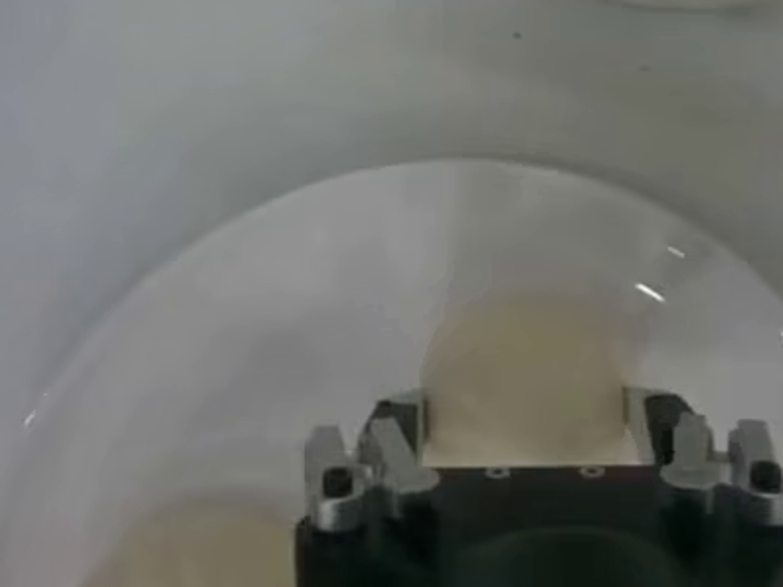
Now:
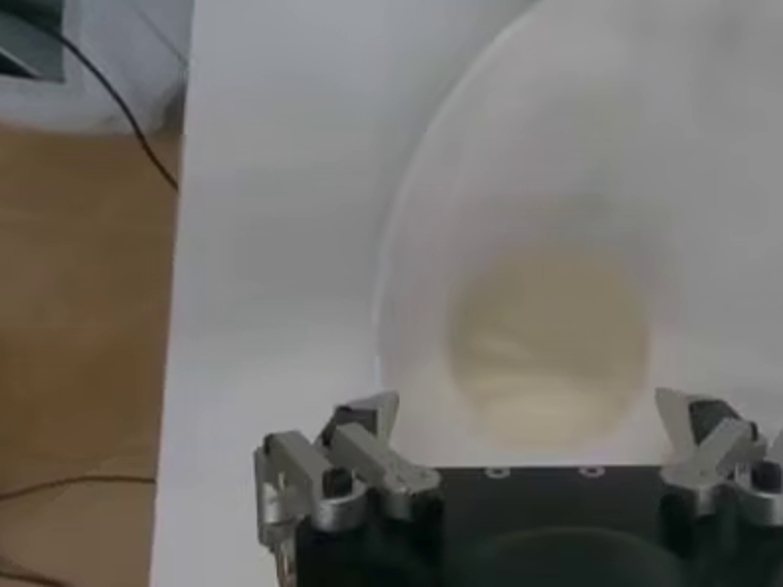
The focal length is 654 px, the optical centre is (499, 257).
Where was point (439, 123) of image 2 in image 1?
[100, 348]
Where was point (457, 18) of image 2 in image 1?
[142, 223]
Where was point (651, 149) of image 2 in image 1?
[360, 387]
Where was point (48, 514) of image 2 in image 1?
out of view
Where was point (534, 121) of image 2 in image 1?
[218, 351]
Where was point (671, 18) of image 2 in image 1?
[387, 246]
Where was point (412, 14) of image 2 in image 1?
[86, 215]
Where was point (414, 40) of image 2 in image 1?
[86, 245]
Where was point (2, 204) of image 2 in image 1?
out of view
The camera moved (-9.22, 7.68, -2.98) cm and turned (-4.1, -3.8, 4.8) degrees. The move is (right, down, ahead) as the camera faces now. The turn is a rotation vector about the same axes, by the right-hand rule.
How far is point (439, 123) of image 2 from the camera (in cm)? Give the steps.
In image 1: (100, 348)
Lens distortion: small
With the camera's turn undone = (100, 348) rotated by (4.1, 3.8, -4.8) degrees = (167, 328)
Disparity in x = 167 - 439 = -272 px
Pixels from centre = 167 - 499 = -332 px
Depth = (focal length * move right - pixels from centre * move ahead) / disparity = (654 * (-9.22) - (-332) * (-2.98)) / (-272) = (-6029.88 - 989.36) / (-272) = -7019.24 / (-272) = 25.8 cm
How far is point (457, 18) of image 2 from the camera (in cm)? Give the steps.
In image 1: (142, 223)
Lens distortion: small
With the camera's turn undone = (142, 223) rotated by (4.1, 3.8, -4.8) degrees = (191, 205)
Disparity in x = 191 - 457 = -266 px
Pixels from centre = 191 - 499 = -308 px
Depth = (focal length * move right - pixels from centre * move ahead) / disparity = (654 * (-9.22) - (-308) * (-2.98)) / (-266) = (-6029.88 - 917.84) / (-266) = -6947.72 / (-266) = 26.1 cm
